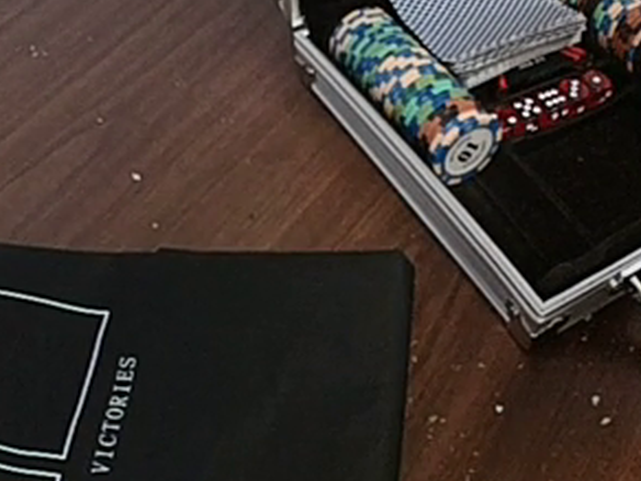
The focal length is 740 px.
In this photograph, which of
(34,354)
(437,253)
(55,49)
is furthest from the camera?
(55,49)

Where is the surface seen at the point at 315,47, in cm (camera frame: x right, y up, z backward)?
(-0.2, 10.1, -37.9)

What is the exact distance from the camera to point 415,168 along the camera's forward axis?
324 millimetres

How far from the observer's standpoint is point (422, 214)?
33.6cm

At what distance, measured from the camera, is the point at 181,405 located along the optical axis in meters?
0.282

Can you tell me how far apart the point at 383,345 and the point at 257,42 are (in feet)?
0.737

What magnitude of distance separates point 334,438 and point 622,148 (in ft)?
0.709

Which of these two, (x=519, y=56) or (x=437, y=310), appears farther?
(x=519, y=56)

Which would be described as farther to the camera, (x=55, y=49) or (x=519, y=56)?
(x=55, y=49)

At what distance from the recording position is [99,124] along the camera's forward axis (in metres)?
0.399

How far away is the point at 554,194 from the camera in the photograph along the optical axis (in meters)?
0.327

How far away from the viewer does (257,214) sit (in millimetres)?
353

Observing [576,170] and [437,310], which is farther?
[576,170]

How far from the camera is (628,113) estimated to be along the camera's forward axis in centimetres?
37.6

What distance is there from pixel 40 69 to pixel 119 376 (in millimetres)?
238

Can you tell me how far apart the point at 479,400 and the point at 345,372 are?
0.057m

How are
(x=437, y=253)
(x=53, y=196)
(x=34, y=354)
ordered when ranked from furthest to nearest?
(x=53, y=196) → (x=437, y=253) → (x=34, y=354)

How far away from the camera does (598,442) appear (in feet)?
0.902

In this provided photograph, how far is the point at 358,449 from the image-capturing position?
0.873 ft

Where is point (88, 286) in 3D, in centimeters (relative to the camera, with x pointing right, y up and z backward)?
(-10.3, -2.0, -31.7)

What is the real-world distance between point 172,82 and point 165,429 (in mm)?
218

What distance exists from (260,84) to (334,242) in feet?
0.395

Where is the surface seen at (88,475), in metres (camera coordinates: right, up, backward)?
(-0.089, -0.090, -0.266)
